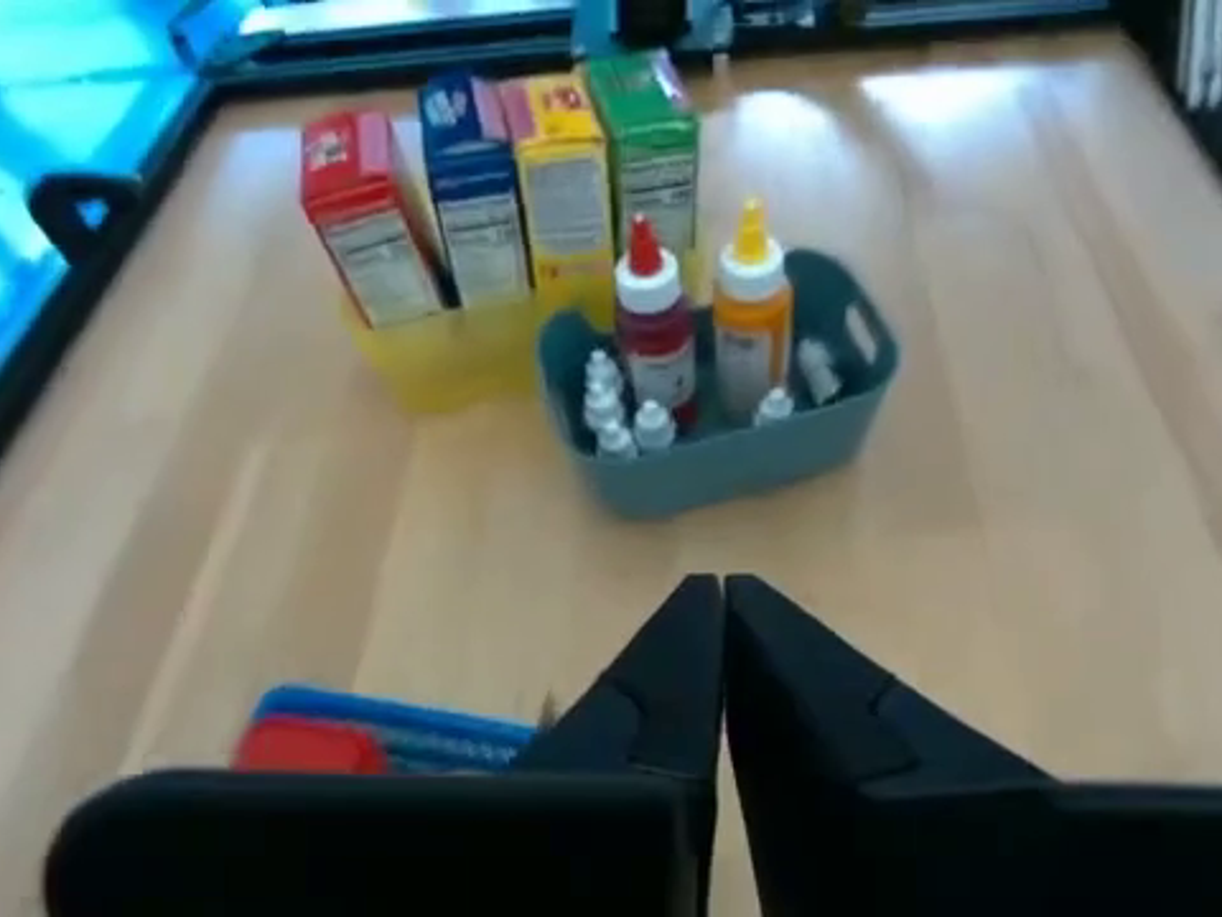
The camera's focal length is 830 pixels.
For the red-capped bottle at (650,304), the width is 0.03 metres.
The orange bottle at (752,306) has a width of 0.03 metres.
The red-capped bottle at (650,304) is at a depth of 0.35 metres.
